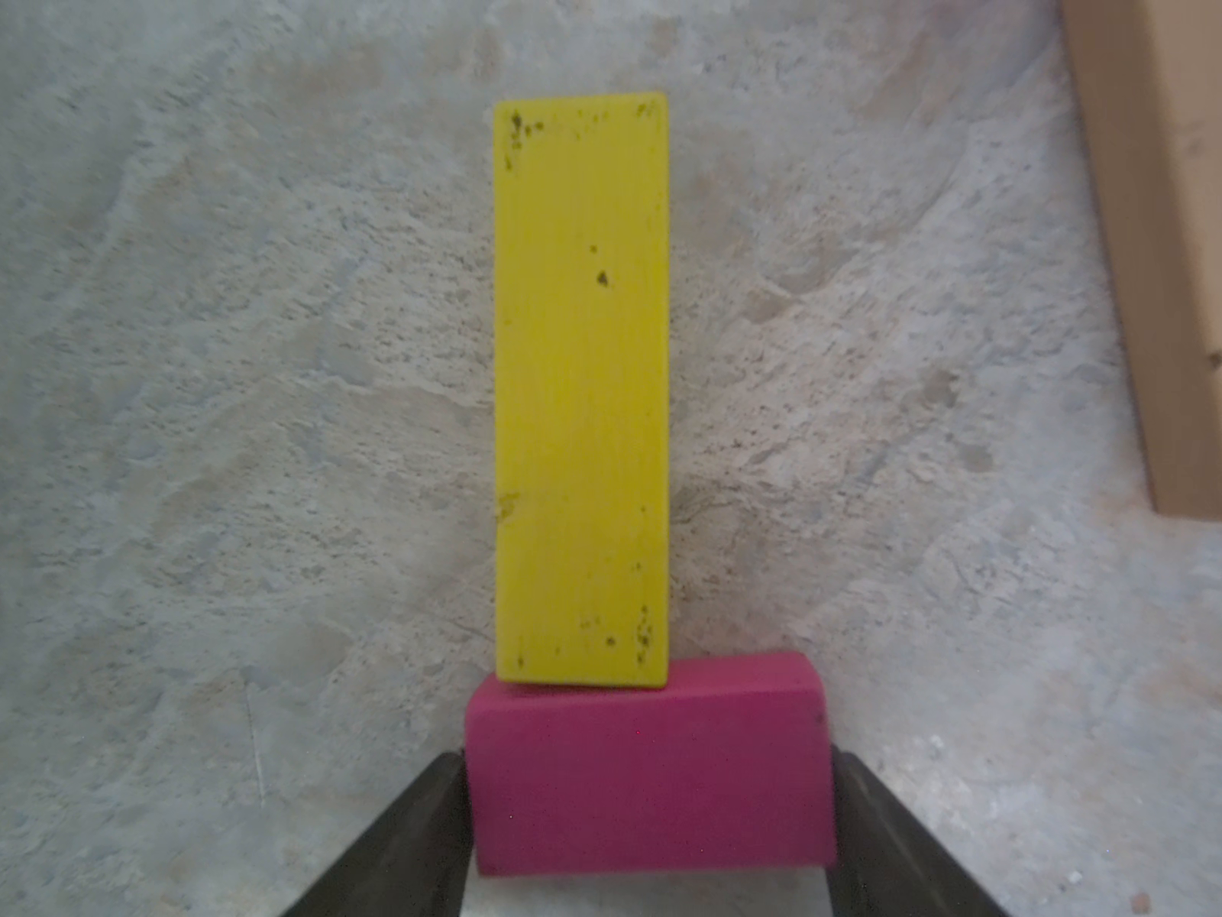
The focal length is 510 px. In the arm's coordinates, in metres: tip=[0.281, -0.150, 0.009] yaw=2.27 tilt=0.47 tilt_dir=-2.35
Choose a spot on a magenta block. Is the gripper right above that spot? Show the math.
Magenta block: pixel (685, 775)
Going straight down, the gripper lands at: (647, 770)
Gap right in the picture: about 0.007 m
Gap up in the picture: about 0.008 m
Picture right, in the arm's axes = (cos(yaw), sin(yaw)) = (cos(2.27), sin(2.27)) = (-0.644, 0.765)
Picture up, in the arm's axes = (-sin(yaw), cos(yaw)) = (-0.765, -0.644)
Move = gap right * picture right + gap up * picture up = 0.007 * (-0.644, 0.765) + 0.008 * (-0.765, -0.644) = (-0.011, 0.000) m
Target = tip + move = (0.281, -0.150) + (-0.011, 0.000) = (0.270, -0.150) m
Distance to move = sqrt((-0.011)^2 + 0.000^2) = 0.011 m
Lined up (within 0.02 m)? 0.011 < 0.02, so yes
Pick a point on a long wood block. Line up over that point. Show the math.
Long wood block: pixel (578, 150)
Going straight down, the gripper lands at: (647, 770)
Gap right in the picture: about -0.009 m
Gap up in the picture: about 0.098 m
Picture right, in the arm's axes = (cos(yaw), sin(yaw)) = (cos(2.27), sin(2.27)) = (-0.644, 0.765)
Picture up, in the arm's axes = (-sin(yaw), cos(yaw)) = (-0.765, -0.644)
Move = gap right * picture right + gap up * picture up = -0.009 * (-0.644, 0.765) + 0.098 * (-0.765, -0.644) = (-0.069, -0.070) m
Target = tip + move = (0.281, -0.150) + (-0.069, -0.070) = (0.212, -0.220) m
Distance to move = sqrt((-0.069)^2 + (-0.070)^2) = 0.098 m
Lined up before moving (within 0.02 m)? 0.098 >= 0.02, so no
